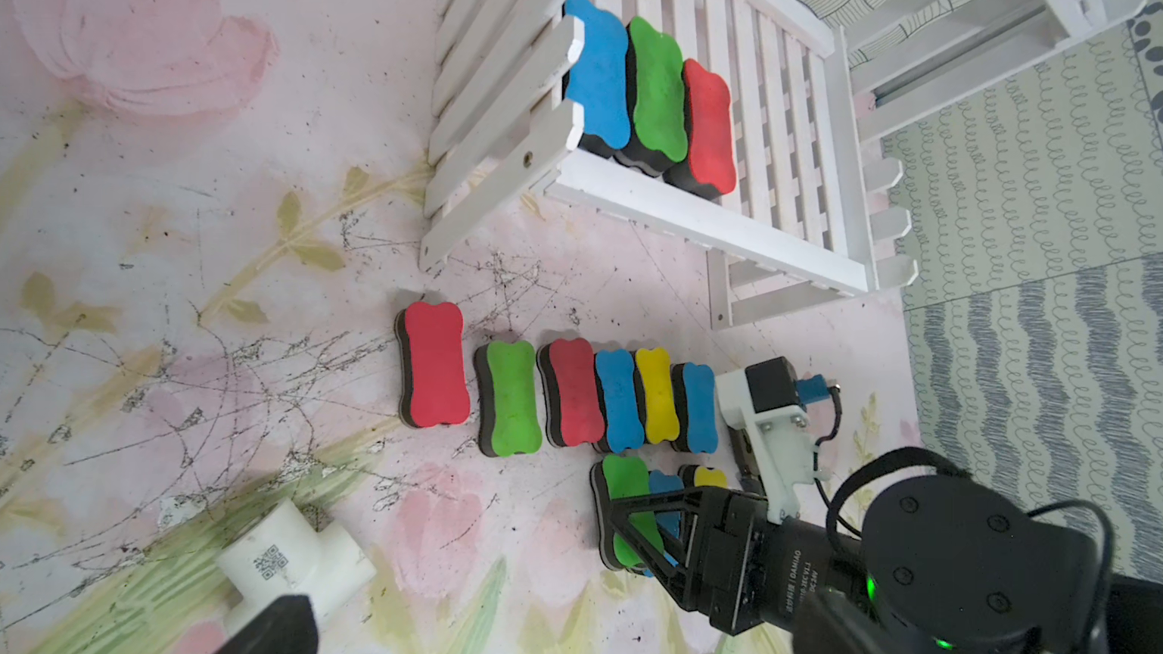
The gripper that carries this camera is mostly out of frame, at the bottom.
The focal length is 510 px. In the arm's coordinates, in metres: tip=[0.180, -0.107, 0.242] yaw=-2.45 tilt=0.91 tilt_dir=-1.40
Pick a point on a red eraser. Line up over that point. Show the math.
Red eraser: at (709, 119)
Where the gripper would land: (345, 542)
Gap right in the picture ≈ 0.142 m
Gap up in the picture ≈ 0.206 m
Picture right, in the arm's axes = (cos(yaw), sin(yaw)) = (cos(-2.45), sin(-2.45)) = (-0.770, -0.638)
Picture up, in the arm's axes = (-sin(yaw), cos(yaw)) = (0.638, -0.770)
Move = gap right × picture right + gap up × picture up = 0.142 × (-0.770, -0.638) + 0.206 × (0.638, -0.770) = (0.022, -0.249) m
Target = tip + move = (0.180, -0.107) + (0.022, -0.249) = (0.202, -0.356) m
Distance to move = √(0.022² + (-0.249)²) = 0.250 m
Already lined up (within 0.02 m)? 0.250 ≥ 0.02, so no
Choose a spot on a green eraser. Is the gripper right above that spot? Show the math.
Green eraser: at (657, 88)
Where the gripper would land: (345, 542)
Gap right in the picture ≈ 0.104 m
Gap up in the picture ≈ 0.207 m
Picture right, in the arm's axes = (cos(yaw), sin(yaw)) = (cos(-2.45), sin(-2.45)) = (-0.770, -0.638)
Picture up, in the arm's axes = (-sin(yaw), cos(yaw)) = (0.638, -0.770)
Move = gap right × picture right + gap up × picture up = 0.104 × (-0.770, -0.638) + 0.207 × (0.638, -0.770) = (0.052, -0.226) m
Target = tip + move = (0.180, -0.107) + (0.052, -0.226) = (0.232, -0.333) m
Distance to move = √(0.052² + (-0.226)²) = 0.232 m
Lined up (within 0.02 m)? 0.232 ≥ 0.02, so no
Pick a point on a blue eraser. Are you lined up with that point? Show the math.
Blue eraser: at (598, 70)
Where the gripper would land: (345, 542)
Gap right in the picture ≈ 0.067 m
Gap up in the picture ≈ 0.202 m
Picture right, in the arm's axes = (cos(yaw), sin(yaw)) = (cos(-2.45), sin(-2.45)) = (-0.770, -0.638)
Picture up, in the arm's axes = (-sin(yaw), cos(yaw)) = (0.638, -0.770)
Move = gap right × picture right + gap up × picture up = 0.067 × (-0.770, -0.638) + 0.202 × (0.638, -0.770) = (0.077, -0.198) m
Target = tip + move = (0.180, -0.107) + (0.077, -0.198) = (0.257, -0.305) m
Distance to move = √(0.077² + (-0.198)²) = 0.212 m
Lined up (within 0.02 m)? 0.212 ≥ 0.02, so no
